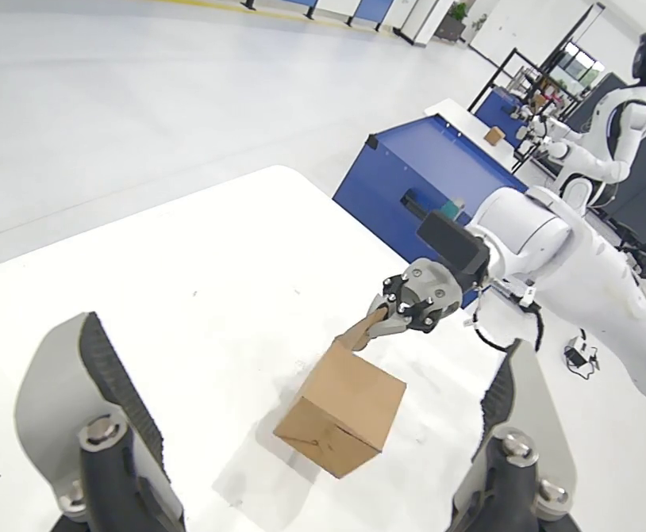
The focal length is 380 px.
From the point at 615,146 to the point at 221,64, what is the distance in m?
2.631

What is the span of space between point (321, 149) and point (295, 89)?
0.926 metres

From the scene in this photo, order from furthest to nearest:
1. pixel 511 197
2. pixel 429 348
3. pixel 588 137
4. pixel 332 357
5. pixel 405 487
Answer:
pixel 588 137
pixel 429 348
pixel 511 197
pixel 405 487
pixel 332 357

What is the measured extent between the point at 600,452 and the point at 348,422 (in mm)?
2420

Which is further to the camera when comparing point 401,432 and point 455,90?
point 455,90

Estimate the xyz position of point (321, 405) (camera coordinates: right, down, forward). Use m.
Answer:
(-0.002, 0.132, 0.346)

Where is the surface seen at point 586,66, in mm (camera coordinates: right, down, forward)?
(3378, -2561, 5173)

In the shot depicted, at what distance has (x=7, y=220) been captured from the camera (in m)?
1.227

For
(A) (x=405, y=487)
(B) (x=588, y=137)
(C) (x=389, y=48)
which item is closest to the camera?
(A) (x=405, y=487)

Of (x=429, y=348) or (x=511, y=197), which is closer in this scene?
(x=511, y=197)

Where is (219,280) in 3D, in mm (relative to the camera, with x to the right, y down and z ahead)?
(-144, 20, 531)

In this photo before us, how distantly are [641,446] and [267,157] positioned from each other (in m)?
2.982

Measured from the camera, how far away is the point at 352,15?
5.727m

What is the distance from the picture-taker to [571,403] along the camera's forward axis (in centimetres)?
217.9

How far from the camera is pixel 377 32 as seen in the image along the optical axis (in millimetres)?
6469

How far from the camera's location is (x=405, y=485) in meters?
0.433

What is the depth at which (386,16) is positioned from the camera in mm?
6229

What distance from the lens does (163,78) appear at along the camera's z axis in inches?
95.70

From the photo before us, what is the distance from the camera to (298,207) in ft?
2.495

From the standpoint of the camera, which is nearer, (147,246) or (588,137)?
(147,246)

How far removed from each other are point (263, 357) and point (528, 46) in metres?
7.603

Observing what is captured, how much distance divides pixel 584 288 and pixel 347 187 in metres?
0.568

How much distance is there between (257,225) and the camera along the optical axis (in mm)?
660
